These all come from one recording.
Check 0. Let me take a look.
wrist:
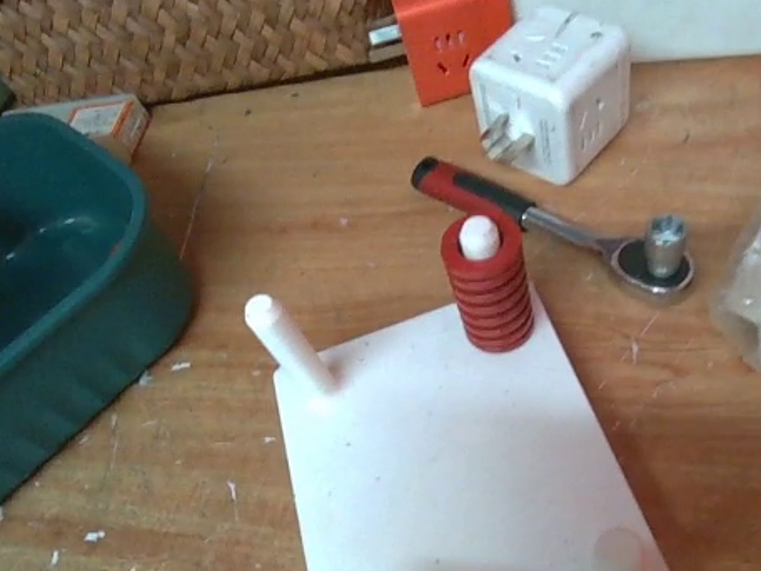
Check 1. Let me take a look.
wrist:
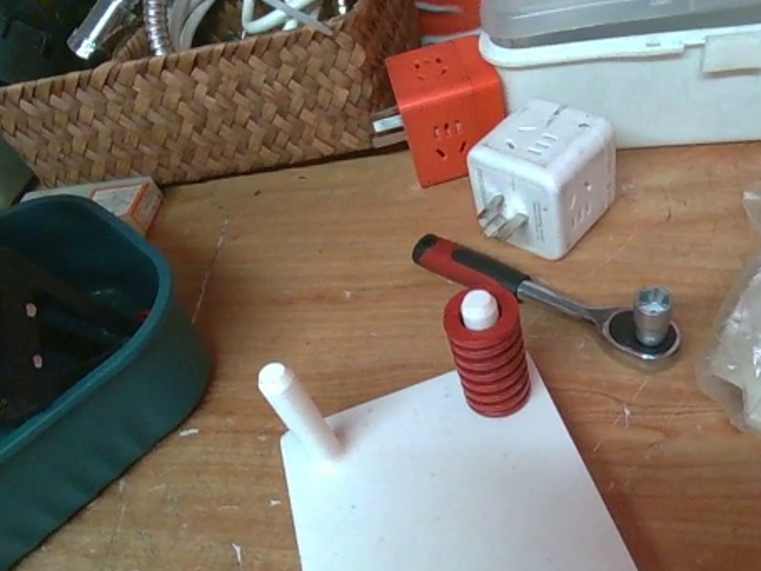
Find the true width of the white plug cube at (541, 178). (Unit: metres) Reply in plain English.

The white plug cube at (541, 178): about 0.082 meters.

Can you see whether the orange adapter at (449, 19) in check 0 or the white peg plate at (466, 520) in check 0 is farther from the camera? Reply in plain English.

The orange adapter is further.

